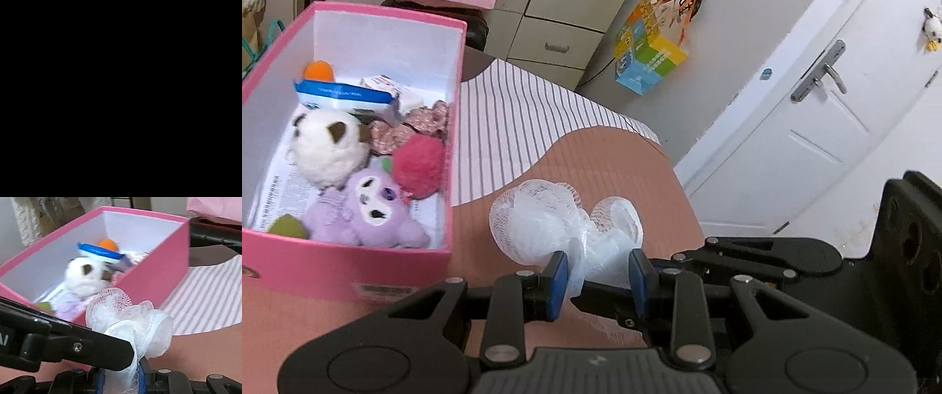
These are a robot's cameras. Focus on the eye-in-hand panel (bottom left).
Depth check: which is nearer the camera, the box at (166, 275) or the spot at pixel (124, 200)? box at (166, 275)
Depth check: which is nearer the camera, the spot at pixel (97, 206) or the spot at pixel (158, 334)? spot at pixel (158, 334)
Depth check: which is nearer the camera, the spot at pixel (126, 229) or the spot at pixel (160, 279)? spot at pixel (160, 279)
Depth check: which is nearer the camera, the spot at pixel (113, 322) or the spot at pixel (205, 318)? spot at pixel (113, 322)
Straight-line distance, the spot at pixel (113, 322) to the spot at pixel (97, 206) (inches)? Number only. 51.8
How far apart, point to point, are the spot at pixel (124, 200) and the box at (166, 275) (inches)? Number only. 43.1
